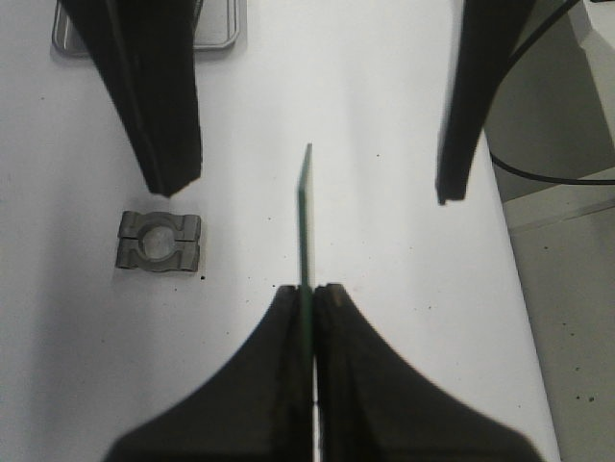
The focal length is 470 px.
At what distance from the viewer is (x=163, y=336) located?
0.304 metres

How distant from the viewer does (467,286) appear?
0.316m

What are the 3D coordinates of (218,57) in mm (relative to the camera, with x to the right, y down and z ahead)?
(-71, -121, 376)

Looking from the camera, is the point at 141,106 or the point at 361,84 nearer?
the point at 141,106

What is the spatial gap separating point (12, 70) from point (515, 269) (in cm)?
40.3

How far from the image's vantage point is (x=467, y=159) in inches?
4.24

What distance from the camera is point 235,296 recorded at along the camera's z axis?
1.026ft

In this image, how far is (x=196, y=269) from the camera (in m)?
0.315

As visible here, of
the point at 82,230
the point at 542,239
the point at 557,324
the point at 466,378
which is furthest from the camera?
the point at 542,239

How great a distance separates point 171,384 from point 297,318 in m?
0.225

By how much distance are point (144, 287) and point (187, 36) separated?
0.223m

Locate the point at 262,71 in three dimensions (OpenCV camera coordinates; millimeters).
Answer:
(-36, -108, 371)

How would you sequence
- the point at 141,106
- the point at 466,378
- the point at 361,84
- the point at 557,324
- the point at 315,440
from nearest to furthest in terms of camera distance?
the point at 315,440, the point at 141,106, the point at 466,378, the point at 361,84, the point at 557,324

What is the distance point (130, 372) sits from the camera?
29.7 centimetres

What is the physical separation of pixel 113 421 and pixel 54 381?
1.80 inches

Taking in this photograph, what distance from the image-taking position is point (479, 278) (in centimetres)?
31.8

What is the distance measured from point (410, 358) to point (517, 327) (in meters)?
0.073

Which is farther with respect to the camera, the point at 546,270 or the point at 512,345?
the point at 546,270

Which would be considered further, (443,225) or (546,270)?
(546,270)

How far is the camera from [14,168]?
0.343 meters

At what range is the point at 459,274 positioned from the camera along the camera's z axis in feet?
1.044

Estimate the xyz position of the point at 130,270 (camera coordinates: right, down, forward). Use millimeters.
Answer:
(-119, 41, 317)

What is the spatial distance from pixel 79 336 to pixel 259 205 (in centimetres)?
14.3
